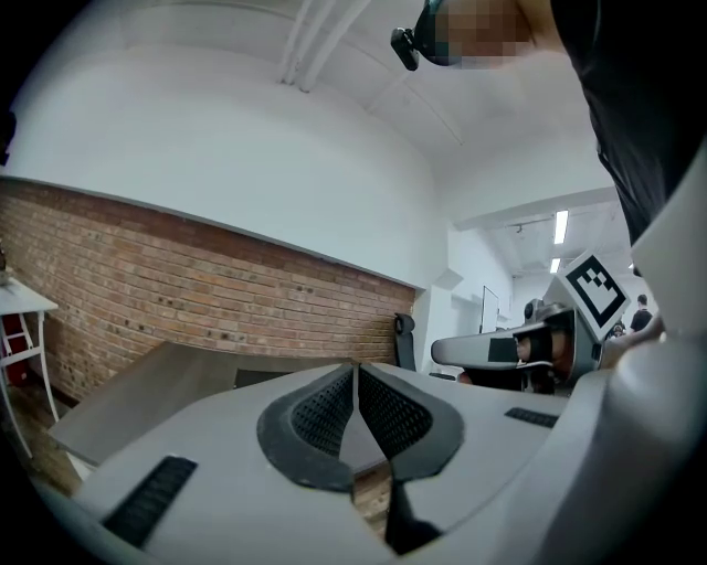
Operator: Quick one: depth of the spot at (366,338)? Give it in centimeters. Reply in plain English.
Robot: In this image, the depth of the spot at (366,338) is roughly 128.7 centimeters.
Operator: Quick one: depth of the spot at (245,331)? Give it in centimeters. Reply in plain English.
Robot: The depth of the spot at (245,331) is 83.3 centimeters.
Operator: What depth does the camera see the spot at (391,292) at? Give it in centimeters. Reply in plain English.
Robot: The camera sees the spot at (391,292) at a depth of 146.6 centimeters.
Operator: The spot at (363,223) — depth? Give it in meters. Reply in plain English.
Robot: The spot at (363,223) has a depth from the camera of 1.160 meters.
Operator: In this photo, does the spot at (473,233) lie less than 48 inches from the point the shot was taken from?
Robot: No
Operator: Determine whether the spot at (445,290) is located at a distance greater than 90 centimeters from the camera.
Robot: Yes
